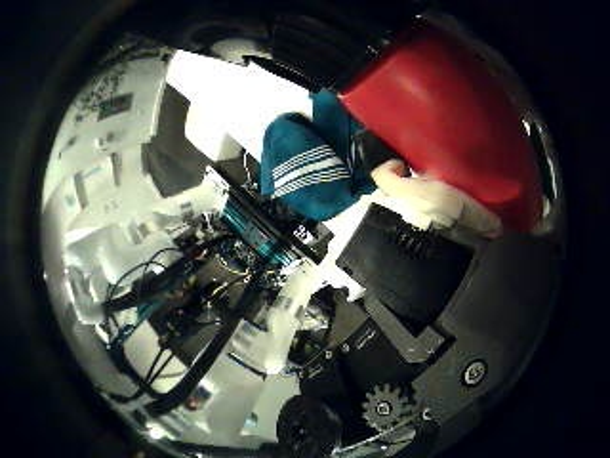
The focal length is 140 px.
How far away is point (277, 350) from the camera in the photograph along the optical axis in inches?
11.73

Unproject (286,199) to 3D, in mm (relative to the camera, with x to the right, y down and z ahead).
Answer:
(-42, -68, 366)

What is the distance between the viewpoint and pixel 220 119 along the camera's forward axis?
1.327ft

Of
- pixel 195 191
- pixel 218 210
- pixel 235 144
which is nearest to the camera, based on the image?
pixel 195 191

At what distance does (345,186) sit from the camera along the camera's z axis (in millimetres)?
262

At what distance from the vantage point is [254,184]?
1.500ft

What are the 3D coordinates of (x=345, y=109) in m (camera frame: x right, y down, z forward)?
(0.090, -0.245, 0.245)

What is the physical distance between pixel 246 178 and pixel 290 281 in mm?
1215

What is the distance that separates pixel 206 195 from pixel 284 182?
0.996ft

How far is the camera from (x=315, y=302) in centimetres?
146.9

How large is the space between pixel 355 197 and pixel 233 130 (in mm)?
458

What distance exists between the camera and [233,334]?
0.283 m

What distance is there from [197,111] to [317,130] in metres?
1.172

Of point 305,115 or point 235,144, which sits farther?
point 235,144

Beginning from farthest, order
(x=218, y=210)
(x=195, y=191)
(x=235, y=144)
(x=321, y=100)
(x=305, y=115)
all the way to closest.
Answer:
(x=235, y=144), (x=218, y=210), (x=195, y=191), (x=305, y=115), (x=321, y=100)

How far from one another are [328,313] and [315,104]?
1784 millimetres

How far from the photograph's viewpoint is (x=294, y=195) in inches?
13.72

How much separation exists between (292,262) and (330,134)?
1.318 ft

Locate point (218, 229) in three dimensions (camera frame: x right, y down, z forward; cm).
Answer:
(-37.6, 1.7, 58.2)

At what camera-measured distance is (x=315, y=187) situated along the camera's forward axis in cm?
30.9

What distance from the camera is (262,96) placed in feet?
1.072

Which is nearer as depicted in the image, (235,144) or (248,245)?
(248,245)

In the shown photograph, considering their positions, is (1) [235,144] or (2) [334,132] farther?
(1) [235,144]
